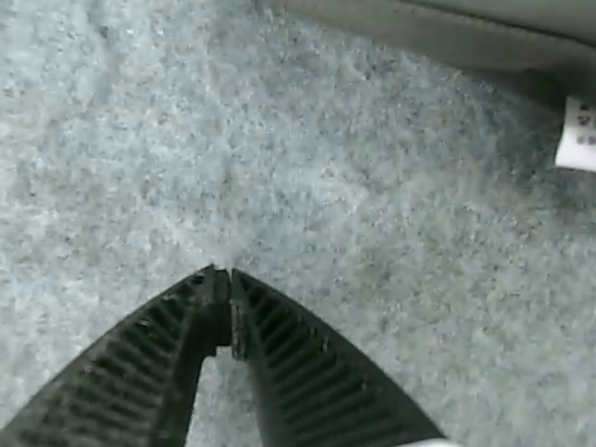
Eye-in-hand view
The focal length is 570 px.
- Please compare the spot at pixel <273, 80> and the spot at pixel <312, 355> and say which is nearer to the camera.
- The spot at pixel <312, 355>
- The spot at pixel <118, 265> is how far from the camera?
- 132 millimetres
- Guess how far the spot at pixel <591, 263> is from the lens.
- 147 millimetres
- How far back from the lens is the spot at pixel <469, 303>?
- 143 millimetres
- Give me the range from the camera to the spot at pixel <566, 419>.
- 146 millimetres
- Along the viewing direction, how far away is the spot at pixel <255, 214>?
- 137 millimetres
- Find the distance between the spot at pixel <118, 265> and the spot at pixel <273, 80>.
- 58 millimetres
